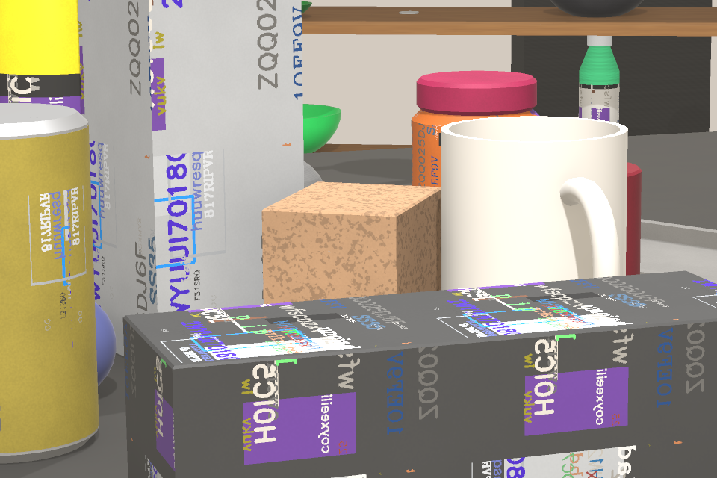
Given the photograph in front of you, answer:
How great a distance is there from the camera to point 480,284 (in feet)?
2.718

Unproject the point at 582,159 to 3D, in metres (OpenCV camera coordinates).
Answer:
(0.086, -0.031, 0.814)

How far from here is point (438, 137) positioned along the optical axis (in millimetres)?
993

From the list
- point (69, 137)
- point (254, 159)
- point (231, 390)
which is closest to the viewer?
point (231, 390)

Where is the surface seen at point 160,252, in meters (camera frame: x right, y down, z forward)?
(-0.081, 0.006, 0.871)

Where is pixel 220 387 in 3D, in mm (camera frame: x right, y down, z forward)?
(-40, 43, 615)

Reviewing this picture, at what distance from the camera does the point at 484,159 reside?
818 millimetres

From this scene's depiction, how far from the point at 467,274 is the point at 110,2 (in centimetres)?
19.0

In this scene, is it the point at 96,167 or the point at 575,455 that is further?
the point at 96,167

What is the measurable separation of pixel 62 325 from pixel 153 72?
0.470 feet

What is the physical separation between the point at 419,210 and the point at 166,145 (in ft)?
0.350

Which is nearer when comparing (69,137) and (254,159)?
(69,137)

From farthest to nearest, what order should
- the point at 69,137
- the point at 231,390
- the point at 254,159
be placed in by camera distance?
1. the point at 254,159
2. the point at 69,137
3. the point at 231,390

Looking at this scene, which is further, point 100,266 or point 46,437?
point 100,266

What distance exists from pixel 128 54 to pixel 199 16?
3.4 centimetres

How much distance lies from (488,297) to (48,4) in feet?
1.073

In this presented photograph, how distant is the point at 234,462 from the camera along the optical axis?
621mm

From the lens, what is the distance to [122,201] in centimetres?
89.1

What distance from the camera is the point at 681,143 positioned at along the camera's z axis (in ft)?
4.920

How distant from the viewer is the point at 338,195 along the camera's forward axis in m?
0.875

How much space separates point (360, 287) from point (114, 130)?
0.431 ft

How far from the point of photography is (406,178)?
1.359m

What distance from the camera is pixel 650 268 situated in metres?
1.063
